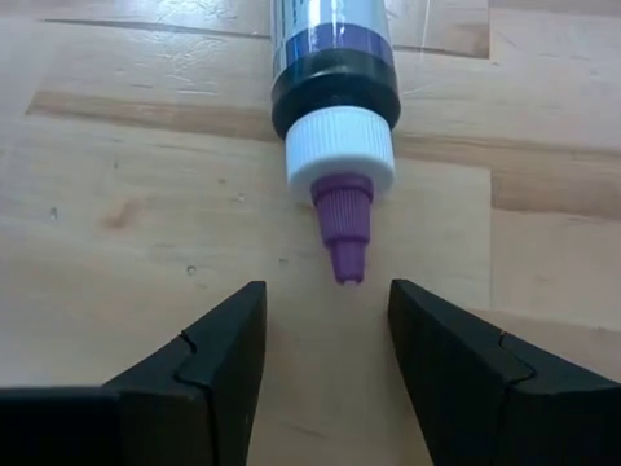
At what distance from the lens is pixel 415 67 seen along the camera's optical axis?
142mm

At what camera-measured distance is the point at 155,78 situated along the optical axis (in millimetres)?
145

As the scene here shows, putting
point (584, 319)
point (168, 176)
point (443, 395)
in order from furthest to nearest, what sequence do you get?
point (168, 176) → point (584, 319) → point (443, 395)

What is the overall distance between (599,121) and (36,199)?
0.582ft

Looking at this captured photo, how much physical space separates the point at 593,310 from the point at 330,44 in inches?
3.74

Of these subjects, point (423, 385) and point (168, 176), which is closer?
point (423, 385)

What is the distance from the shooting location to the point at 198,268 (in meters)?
0.117

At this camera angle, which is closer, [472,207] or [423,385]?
[423,385]

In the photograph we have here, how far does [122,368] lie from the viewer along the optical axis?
0.351 feet

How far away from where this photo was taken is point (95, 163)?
13.2cm

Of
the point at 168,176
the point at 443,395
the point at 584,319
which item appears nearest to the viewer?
the point at 443,395

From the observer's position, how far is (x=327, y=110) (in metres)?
0.099

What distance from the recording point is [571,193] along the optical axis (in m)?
0.122

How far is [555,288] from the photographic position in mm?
111

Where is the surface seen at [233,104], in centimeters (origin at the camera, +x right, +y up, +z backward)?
(-2.6, 4.3, -13.9)

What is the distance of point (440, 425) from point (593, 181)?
89 millimetres

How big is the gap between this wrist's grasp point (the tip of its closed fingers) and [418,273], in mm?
23

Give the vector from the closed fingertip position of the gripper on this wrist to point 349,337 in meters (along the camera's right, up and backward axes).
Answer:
(0.002, -0.008, 0.001)

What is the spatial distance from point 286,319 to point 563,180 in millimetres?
90

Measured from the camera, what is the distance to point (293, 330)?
0.358 ft

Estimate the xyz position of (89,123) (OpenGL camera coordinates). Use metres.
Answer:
(-0.075, 0.037, -0.139)

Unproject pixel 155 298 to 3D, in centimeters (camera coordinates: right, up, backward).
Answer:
(-4.3, -1.8, -11.4)

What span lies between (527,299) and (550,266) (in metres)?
0.012

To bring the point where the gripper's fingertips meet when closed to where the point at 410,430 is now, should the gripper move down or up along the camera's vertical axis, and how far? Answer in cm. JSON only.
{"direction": "down", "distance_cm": 2.8}

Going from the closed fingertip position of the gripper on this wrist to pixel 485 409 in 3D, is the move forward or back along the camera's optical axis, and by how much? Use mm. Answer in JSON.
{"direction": "back", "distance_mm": 45}

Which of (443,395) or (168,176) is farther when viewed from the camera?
(168,176)

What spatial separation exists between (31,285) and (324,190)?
88 millimetres
